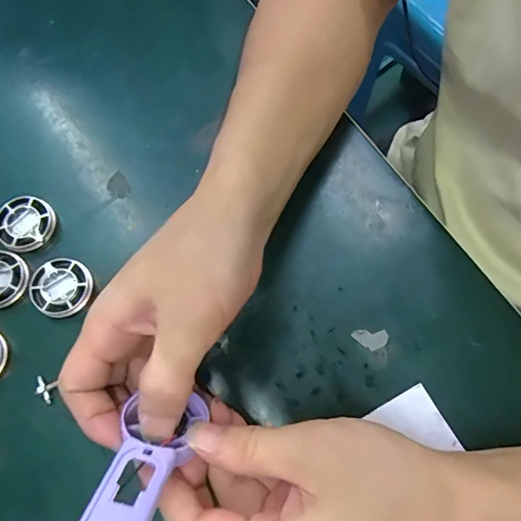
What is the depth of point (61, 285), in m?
0.302
